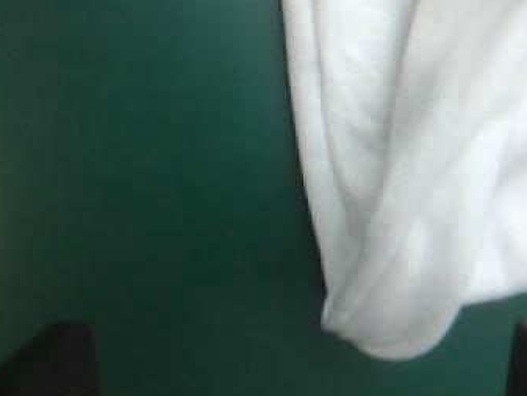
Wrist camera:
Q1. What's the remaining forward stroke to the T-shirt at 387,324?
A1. Approximately 0.044m.

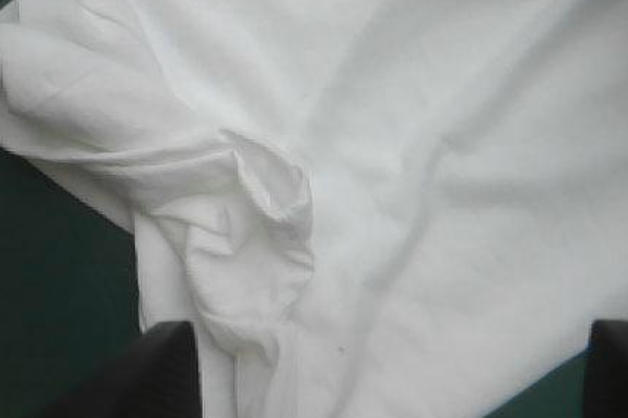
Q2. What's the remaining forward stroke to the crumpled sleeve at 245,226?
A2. Approximately 0.187m.

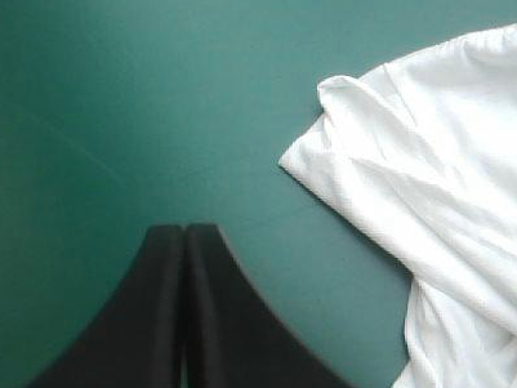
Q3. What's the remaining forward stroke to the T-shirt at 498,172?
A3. Approximately 0.210m.

